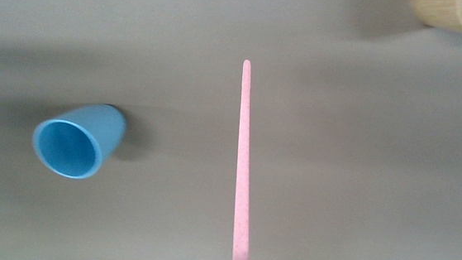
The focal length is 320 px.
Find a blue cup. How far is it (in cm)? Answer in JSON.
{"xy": [74, 142], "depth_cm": 44.0}
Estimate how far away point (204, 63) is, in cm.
43.3
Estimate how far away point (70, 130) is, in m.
0.43
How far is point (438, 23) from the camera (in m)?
0.35
